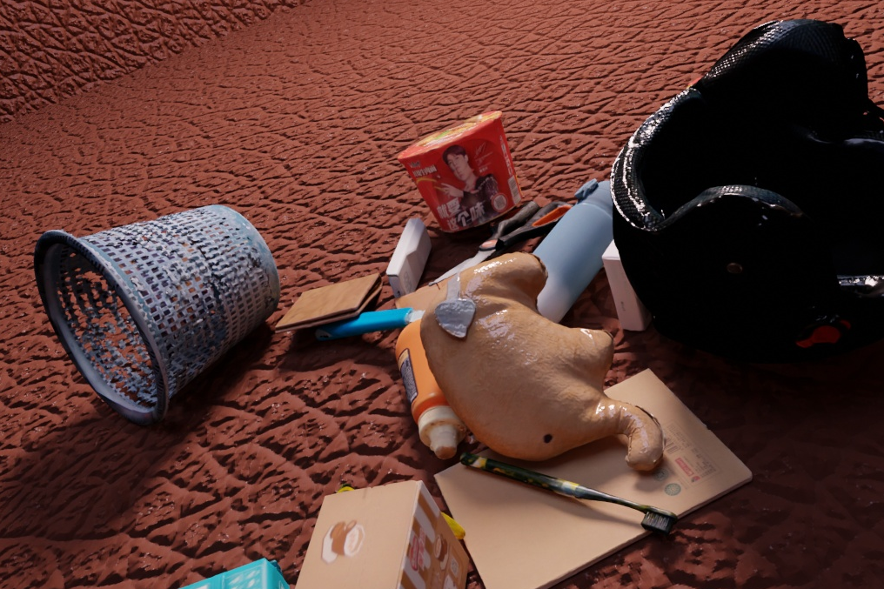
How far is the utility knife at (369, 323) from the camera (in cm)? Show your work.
Edge pixels: (315, 332), (423, 313)
True size across the view ≈ 11.4 cm
Apparent size = √((423 − 315)² + (332 − 313)²) = 110 px
Focal length ≈ 800 px
Depth = focal length × true size / apparent size = 800 × 11.4 / 110 = 82.9 cm
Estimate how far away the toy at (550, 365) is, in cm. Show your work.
Edge pixels: (519, 252), (637, 471)
True size across the view ≈ 20.2 cm
Apparent size = √((637 − 519)² + (471 − 252)²) = 249 px
Depth = focal length × true size / apparent size = 800 × 20.2 / 249 = 64.9 cm
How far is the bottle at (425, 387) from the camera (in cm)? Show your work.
Edge pixels: (401, 331), (453, 456)
True size across the view ≈ 12.3 cm
Apparent size = √((453 − 401)² + (456 − 331)²) = 135 px
Depth = focal length × true size / apparent size = 800 × 12.3 / 135 = 72.9 cm
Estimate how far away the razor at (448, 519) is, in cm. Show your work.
Edge pixels: (341, 482), (465, 531)
True size across the view ≈ 10.5 cm
Apparent size = √((465 − 341)² + (531 − 482)²) = 133 px
Depth = focal length × true size / apparent size = 800 × 10.5 / 133 = 63.2 cm
